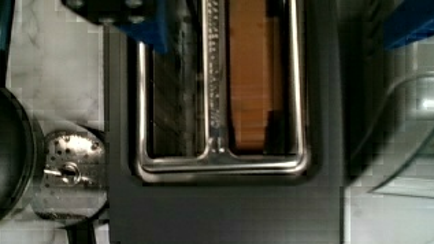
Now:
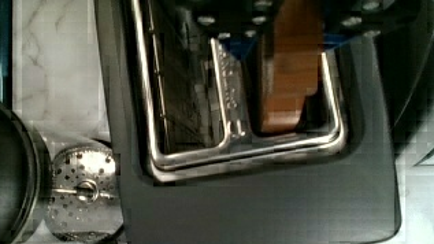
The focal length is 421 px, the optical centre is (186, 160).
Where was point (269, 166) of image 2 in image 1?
[239, 181]
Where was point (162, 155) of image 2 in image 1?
[149, 159]
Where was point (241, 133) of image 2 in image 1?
[220, 149]
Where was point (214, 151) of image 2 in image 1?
[194, 161]
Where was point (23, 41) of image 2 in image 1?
[24, 19]
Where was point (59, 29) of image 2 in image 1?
[60, 13]
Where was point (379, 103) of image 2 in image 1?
[340, 141]
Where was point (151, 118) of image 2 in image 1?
[143, 124]
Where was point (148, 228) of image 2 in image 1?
[128, 221]
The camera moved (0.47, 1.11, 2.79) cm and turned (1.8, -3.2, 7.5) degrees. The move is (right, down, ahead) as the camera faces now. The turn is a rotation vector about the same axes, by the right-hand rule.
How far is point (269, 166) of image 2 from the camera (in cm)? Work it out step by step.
In image 1: (239, 181)
Lens distortion: small
Without the rotation = (239, 181) rotated by (-1.8, 3.2, -7.5) degrees = (266, 186)
Disparity in y = 186 - 166 = 20 px
Pixels from centre = 186 - 160 = 26 px
Depth = (focal length * move down - pixels from centre * move ahead) / disparity = (421 * 1.11 - 26 * 2.79) / 20 = (467.31 - 72.54) / 20 = 394.77 / 20 = 19.7 cm
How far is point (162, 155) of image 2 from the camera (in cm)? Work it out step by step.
In image 1: (149, 159)
Lens distortion: small
Without the rotation = (149, 159) rotated by (-1.8, 3.2, -7.5) degrees = (174, 175)
Disparity in y = 175 - 155 = 20 px
Pixels from centre = 175 - 160 = 15 px
Depth = (focal length * move down - pixels from centre * move ahead) / disparity = (421 * 1.11 - 15 * 2.79) / 20 = (467.31 - 41.85) / 20 = 425.46 / 20 = 21.3 cm
